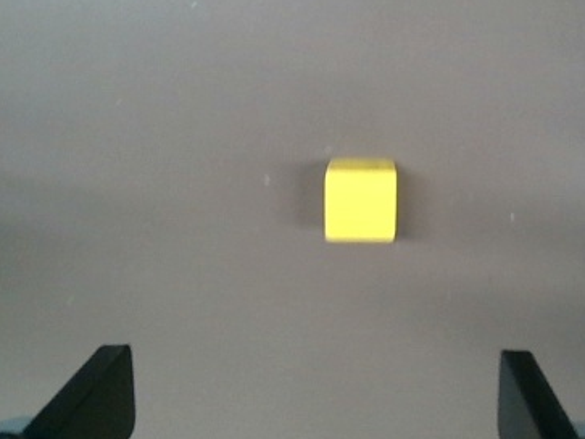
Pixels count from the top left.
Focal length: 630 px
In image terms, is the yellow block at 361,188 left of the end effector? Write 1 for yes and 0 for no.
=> 0
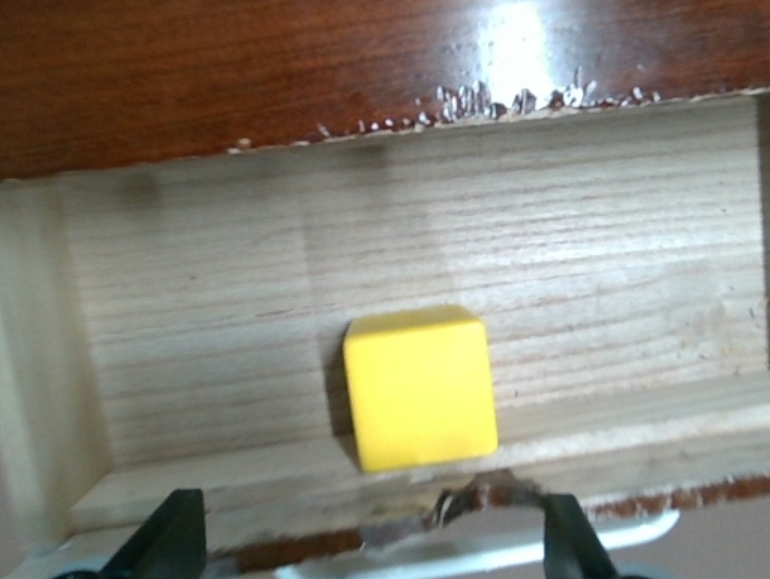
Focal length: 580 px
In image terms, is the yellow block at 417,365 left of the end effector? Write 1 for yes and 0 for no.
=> 0
